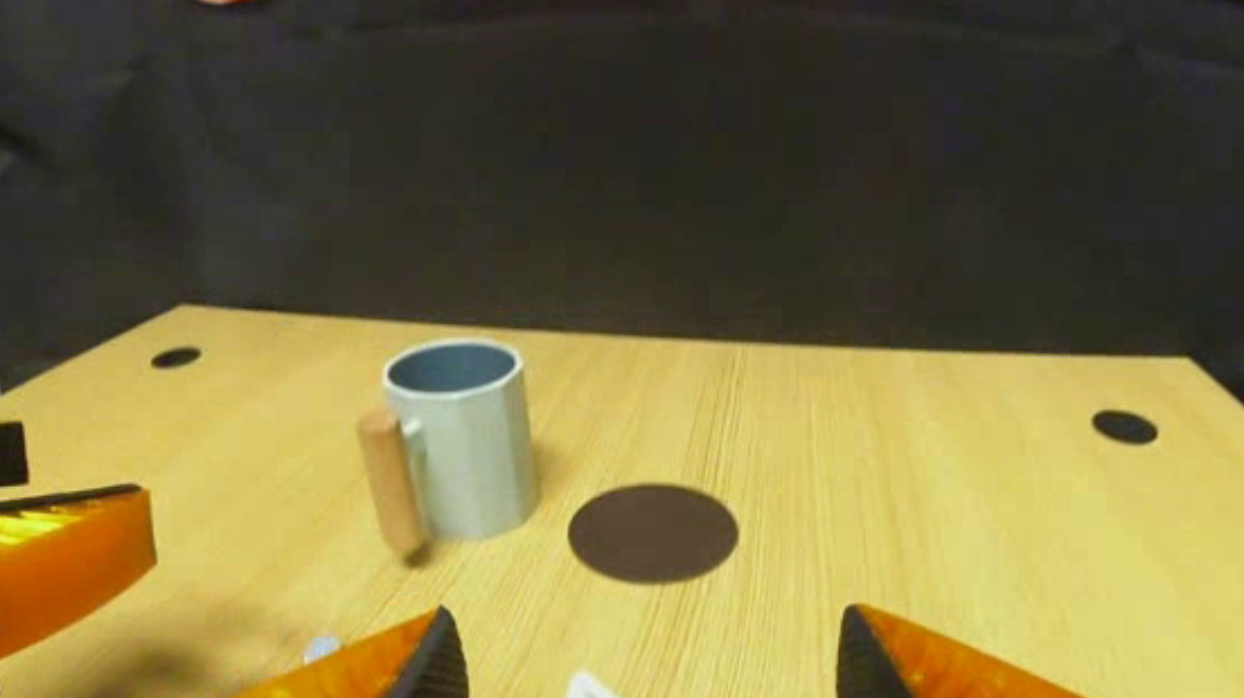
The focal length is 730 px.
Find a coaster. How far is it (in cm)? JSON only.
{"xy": [656, 534], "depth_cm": 35.1}
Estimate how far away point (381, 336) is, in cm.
62.6
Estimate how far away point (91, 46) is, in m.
0.583
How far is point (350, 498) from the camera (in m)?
0.383
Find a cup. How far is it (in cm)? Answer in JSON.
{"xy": [460, 437], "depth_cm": 32.4}
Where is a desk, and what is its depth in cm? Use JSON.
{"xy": [1112, 611], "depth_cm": 26.0}
